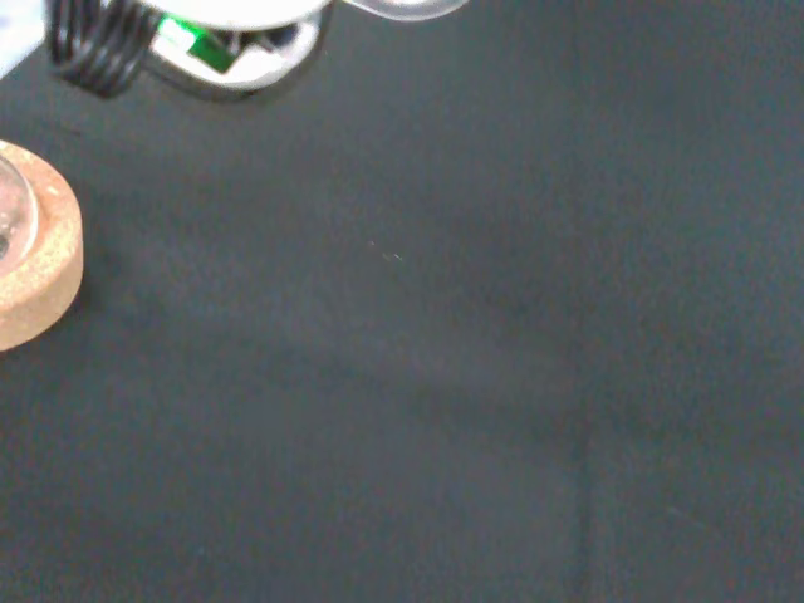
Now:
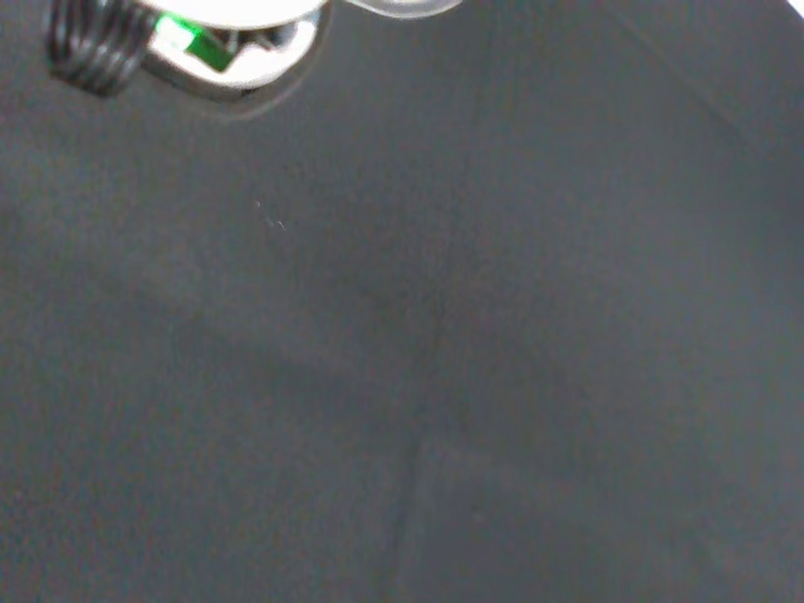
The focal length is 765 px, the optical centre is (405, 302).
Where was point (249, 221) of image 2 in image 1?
[367, 262]
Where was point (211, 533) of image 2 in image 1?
[391, 563]
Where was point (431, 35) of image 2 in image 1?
[511, 47]
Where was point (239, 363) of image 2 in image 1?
[384, 396]
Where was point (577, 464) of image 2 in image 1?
[778, 437]
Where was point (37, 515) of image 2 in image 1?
[224, 569]
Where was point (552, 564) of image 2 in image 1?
[774, 549]
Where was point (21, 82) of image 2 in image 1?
[144, 188]
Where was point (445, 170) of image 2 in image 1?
[554, 168]
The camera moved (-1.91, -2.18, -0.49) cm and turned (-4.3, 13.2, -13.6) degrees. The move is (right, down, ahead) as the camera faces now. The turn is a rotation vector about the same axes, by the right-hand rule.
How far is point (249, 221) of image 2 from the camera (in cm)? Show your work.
Same point in image 1: (367, 262)
Lens distortion: small
Corrected for the turn = (367, 262) rotated by (4.3, -13.2, 13.6) degrees = (204, 172)
Shift in y = 172 - 221 = -49 px
Pixels from centre = 172 - 302 = -130 px
Depth = (focal length × move down - pixels from centre × move ahead) / shift = (765 × (-2.18) - (-130) × (-0.49)) / (-49) = (-1667.7 - 63.7) / (-49) = -1731.4 / (-49) = 35.3 cm
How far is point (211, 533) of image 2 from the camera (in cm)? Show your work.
Same point in image 1: (391, 563)
Lens distortion: small
Corrected for the turn = (391, 563) rotated by (4.3, -13.2, 13.6) degrees = (158, 478)
Shift in y = 478 - 533 = -55 px
Pixels from centre = 478 - 302 = 176 px
Depth = (focal length × move down - pixels from centre × move ahead) / shift = (765 × (-2.18) - 176 × (-0.49)) / (-55) = (-1667.7 - (-86.24)) / (-55) = -1581.46 / (-55) = 28.8 cm
